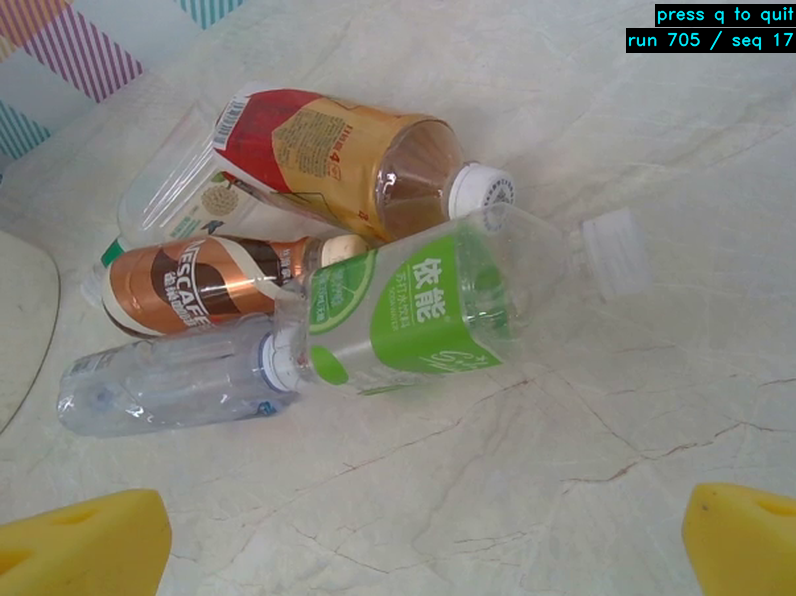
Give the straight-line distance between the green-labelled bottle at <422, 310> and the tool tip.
4.5 in
